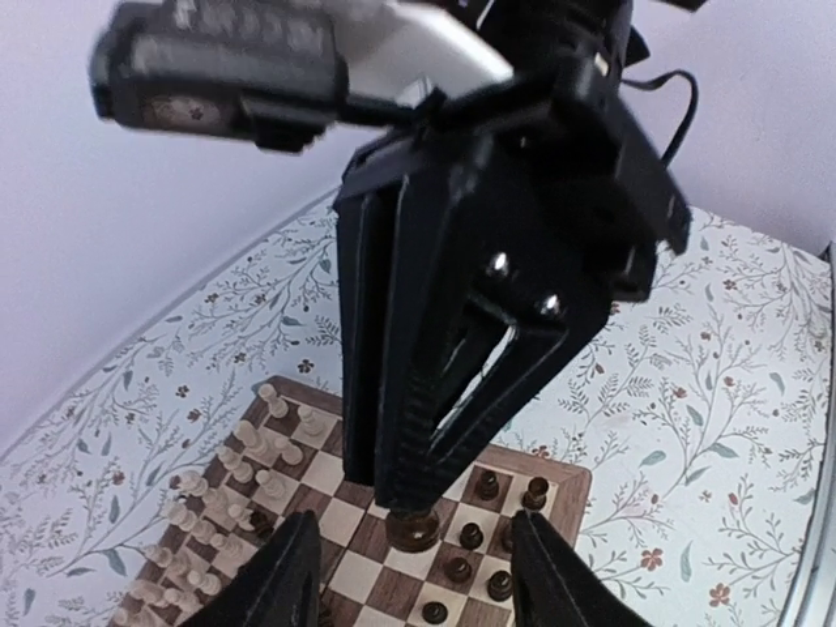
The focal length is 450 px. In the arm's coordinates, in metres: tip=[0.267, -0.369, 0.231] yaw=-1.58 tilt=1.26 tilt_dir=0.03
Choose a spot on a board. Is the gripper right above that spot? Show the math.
Board: at (372, 584)
Going straight down, the gripper lands at: (453, 624)
Offset right in the image ~ -0.051 m
Offset up in the image ~ 0.027 m
Image right, in the arm's axes = (cos(yaw), sin(yaw)) = (cos(-1.58), sin(-1.58)) = (-0.009, -1.000)
Image up, in the arm's axes = (-sin(yaw), cos(yaw)) = (1.000, -0.009)
Move = offset right * image right + offset up * image up = -0.051 * (-0.009, -1.000) + 0.027 * (1.000, -0.009) = (0.027, 0.051) m
New position = tip + move = (0.267, -0.369) + (0.027, 0.051) = (0.294, -0.318) m
Distance to move = sqrt(0.027**2 + 0.051**2) = 0.058 m
Lined up (within 0.02 m)? 0.058 >= 0.02, so no
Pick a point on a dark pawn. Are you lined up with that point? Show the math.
Dark pawn: at (472, 538)
Going straight down, the gripper lands at: (453, 624)
Offset right in the image ~ 0.015 m
Offset up in the image ~ 0.053 m
Image right, in the arm's axes = (cos(yaw), sin(yaw)) = (cos(-1.58), sin(-1.58)) = (-0.009, -1.000)
Image up, in the arm's axes = (-sin(yaw), cos(yaw)) = (1.000, -0.009)
Move = offset right * image right + offset up * image up = 0.015 * (-0.009, -1.000) + 0.053 * (1.000, -0.009) = (0.053, -0.015) m
New position = tip + move = (0.267, -0.369) + (0.053, -0.015) = (0.320, -0.384) m
Distance to move = sqrt(0.053**2 + (-0.015)**2) = 0.055 m
Lined up (within 0.02 m)? 0.055 >= 0.02, so no
